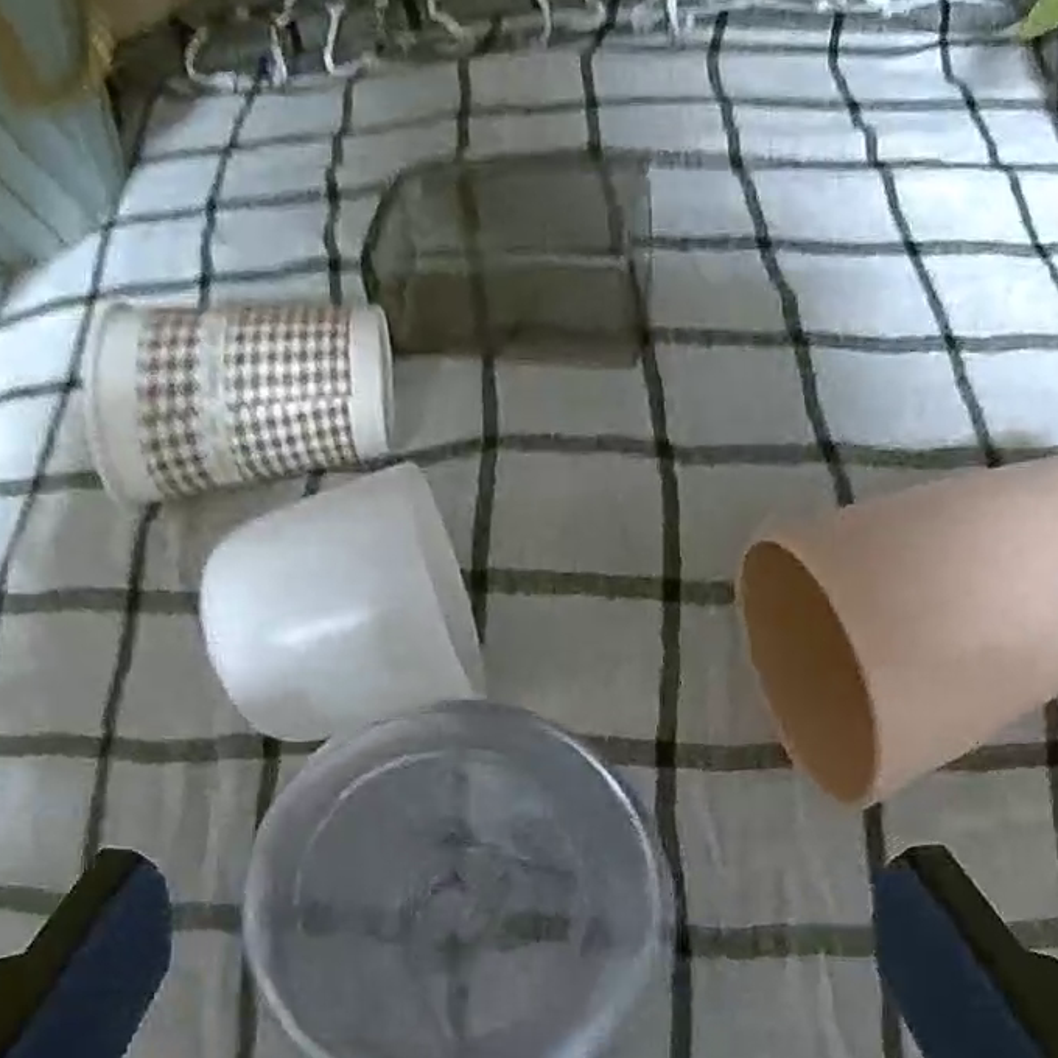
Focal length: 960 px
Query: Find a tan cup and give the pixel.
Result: [951, 623]
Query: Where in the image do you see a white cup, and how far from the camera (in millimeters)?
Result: [344, 599], 237 mm
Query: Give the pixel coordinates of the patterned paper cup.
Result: [243, 405]
